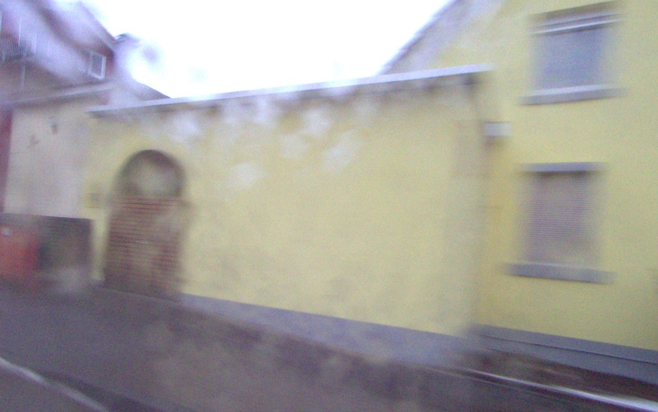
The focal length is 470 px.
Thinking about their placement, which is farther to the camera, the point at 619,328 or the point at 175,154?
the point at 175,154

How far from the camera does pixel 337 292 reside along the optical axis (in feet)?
22.5

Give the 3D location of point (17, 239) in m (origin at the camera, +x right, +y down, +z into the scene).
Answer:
(-5.68, 0.56, 8.02)

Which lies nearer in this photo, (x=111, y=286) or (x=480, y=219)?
(x=480, y=219)

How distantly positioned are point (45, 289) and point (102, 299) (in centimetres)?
120

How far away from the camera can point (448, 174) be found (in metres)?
6.41

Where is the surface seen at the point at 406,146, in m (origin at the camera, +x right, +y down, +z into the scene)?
(1.06, -0.79, 6.69)

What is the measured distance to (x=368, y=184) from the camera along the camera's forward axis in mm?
6840

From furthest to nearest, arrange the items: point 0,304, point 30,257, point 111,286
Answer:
point 111,286 → point 30,257 → point 0,304

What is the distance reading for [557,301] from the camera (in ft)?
24.0

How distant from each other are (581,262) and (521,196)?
4.23 feet

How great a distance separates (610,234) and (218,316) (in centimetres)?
611

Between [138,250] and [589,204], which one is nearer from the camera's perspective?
[589,204]

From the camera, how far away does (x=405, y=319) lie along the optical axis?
6.39 metres

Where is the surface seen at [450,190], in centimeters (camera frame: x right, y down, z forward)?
(160, -19, 637)

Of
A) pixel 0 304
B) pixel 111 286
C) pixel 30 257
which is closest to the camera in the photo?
pixel 0 304

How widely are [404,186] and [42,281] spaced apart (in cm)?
674

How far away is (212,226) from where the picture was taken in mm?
7878

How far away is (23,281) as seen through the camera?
781cm

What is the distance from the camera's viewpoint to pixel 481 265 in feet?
25.1

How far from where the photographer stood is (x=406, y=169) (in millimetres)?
6632

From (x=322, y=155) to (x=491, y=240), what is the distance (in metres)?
3.13

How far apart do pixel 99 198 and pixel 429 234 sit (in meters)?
6.57
